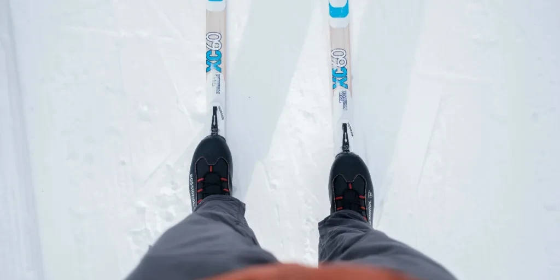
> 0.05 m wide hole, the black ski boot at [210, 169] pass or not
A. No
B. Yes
A.
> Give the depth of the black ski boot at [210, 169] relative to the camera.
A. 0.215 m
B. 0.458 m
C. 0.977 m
C.
